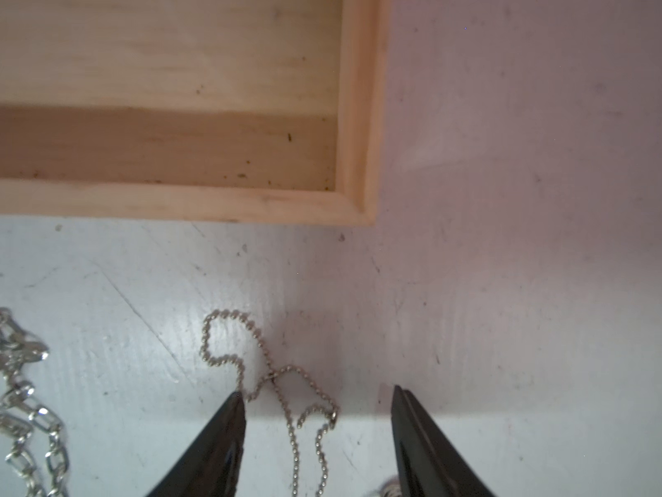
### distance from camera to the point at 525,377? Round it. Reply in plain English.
From where the picture was taken, the point at 525,377 is about 12 centimeters away.

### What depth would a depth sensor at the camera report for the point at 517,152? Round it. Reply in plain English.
The depth at the point at 517,152 is 10 centimeters.

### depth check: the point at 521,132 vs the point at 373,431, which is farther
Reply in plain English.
When the point at 521,132 and the point at 373,431 are compared by camera distance, the farther is the point at 373,431.

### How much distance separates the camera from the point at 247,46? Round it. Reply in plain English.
The range from the camera to the point at 247,46 is 9 centimeters.

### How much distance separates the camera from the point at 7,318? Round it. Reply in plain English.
The point at 7,318 has a depth from the camera of 10 centimeters.

